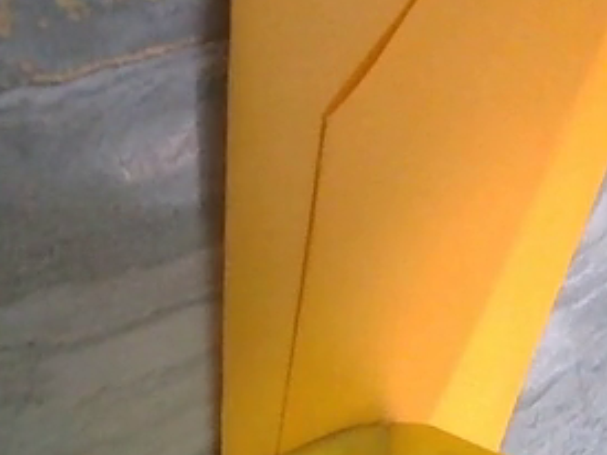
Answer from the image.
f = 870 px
depth reading for the point at <577, 334> (centimeters) = 12
camera-to-point at <82, 352> distance (centimeters) = 7
line length the point at <433, 341> to the point at <259, 219> (centimeters) = 3
